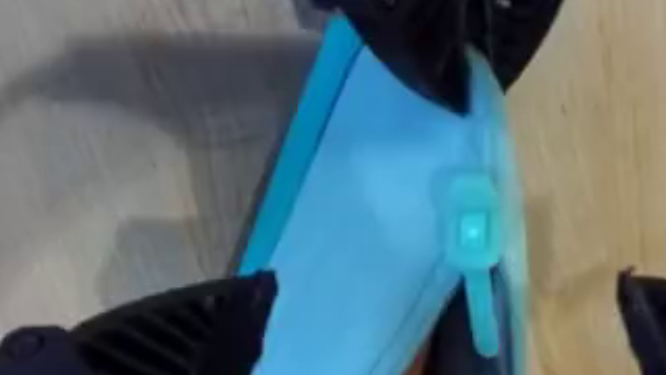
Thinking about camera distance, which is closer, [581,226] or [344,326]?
[344,326]

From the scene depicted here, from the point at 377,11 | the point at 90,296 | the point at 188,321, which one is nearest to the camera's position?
the point at 188,321

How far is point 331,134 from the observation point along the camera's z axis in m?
0.292

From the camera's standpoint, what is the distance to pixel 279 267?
29.0cm

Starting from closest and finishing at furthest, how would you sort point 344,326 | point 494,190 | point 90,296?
point 494,190, point 344,326, point 90,296

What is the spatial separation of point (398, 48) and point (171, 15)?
120mm

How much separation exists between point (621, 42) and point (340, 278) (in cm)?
17.5

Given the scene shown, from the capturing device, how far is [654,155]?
0.351 meters

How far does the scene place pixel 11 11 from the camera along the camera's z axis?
0.292m

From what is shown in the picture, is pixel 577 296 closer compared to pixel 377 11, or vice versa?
pixel 377 11

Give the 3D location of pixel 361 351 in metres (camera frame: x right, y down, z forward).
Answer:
(0.010, 0.056, 0.258)

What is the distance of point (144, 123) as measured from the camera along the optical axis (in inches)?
12.09

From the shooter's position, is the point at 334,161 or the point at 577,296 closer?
the point at 334,161

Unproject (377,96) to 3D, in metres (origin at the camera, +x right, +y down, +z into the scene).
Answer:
(0.017, -0.033, 0.280)

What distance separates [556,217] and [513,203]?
0.119 meters

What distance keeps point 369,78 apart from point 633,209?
0.517 feet

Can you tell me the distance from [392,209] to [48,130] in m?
0.133

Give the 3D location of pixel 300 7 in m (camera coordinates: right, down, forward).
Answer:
(-0.012, -0.071, 0.309)

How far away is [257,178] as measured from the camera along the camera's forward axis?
1.045 feet

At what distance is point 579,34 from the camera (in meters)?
0.333

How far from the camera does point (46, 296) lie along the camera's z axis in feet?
1.026

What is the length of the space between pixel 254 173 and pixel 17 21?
0.099 meters

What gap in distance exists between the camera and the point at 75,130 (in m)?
0.303
